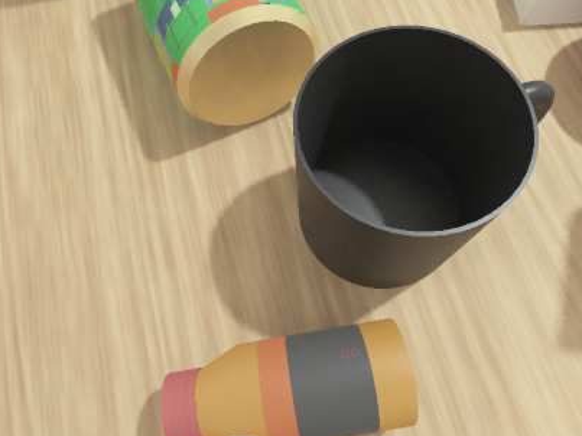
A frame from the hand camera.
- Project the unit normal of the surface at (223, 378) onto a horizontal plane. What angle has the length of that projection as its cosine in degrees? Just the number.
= 55
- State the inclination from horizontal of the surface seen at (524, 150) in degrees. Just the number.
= 90
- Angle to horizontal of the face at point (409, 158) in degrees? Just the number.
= 0
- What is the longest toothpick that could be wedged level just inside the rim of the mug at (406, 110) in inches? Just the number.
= 3.3
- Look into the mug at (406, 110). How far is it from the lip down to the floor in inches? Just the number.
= 3.0
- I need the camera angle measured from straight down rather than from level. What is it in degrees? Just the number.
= 22
